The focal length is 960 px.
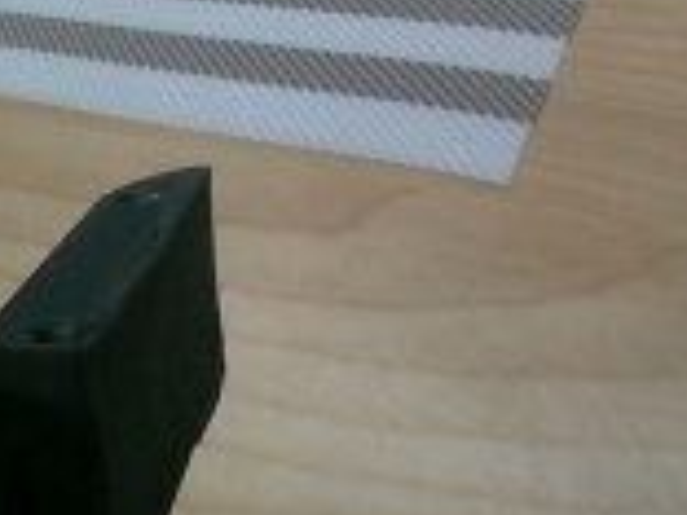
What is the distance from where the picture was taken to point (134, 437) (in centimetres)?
7.9

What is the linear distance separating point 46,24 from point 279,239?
4.06 inches

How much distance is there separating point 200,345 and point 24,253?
12.0cm

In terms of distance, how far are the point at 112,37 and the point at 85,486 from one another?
179mm

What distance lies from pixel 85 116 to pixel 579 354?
12.7 centimetres

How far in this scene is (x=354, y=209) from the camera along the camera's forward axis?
0.184 meters

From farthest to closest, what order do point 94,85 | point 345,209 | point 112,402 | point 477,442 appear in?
1. point 94,85
2. point 345,209
3. point 477,442
4. point 112,402

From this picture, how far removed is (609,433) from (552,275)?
0.030m

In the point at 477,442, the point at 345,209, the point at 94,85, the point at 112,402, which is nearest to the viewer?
the point at 112,402

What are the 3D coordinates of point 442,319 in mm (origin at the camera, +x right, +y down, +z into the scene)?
(17, 10, 165)

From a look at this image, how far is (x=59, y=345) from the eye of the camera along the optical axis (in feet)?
0.232

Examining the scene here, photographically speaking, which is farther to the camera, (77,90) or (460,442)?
(77,90)

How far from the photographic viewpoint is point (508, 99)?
0.608ft

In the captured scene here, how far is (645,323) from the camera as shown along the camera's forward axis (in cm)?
15.3

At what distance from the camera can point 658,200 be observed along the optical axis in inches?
6.44

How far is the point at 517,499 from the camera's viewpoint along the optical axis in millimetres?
145

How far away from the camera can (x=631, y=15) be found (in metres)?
0.187

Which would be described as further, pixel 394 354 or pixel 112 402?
pixel 394 354

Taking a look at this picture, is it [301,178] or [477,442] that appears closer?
[477,442]

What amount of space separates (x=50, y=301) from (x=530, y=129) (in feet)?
0.399

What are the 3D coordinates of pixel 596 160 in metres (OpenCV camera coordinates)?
(0.047, -0.018, 0.172)

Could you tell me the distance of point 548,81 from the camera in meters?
0.185

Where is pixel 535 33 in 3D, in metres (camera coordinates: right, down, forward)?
(0.040, -0.047, 0.193)
